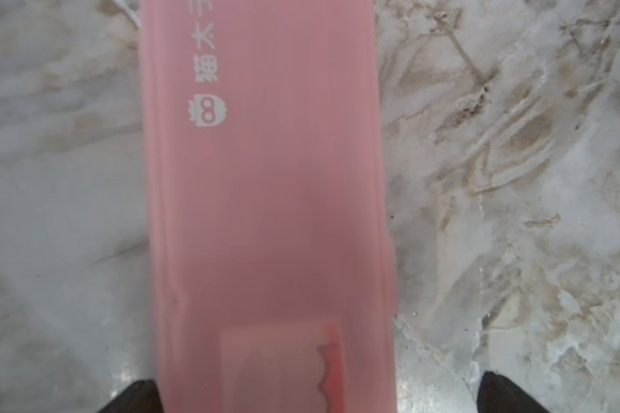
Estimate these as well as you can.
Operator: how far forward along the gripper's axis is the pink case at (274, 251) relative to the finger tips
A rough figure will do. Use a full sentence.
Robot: The forward offset of the pink case at (274, 251) from the gripper's fingertips along the approach axis is 0.02 m.
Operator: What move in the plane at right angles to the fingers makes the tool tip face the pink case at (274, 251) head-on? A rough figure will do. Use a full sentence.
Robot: The lateral and vertical move bringing the gripper in line with the pink case at (274, 251) is 0.01 m left and 0.03 m up.
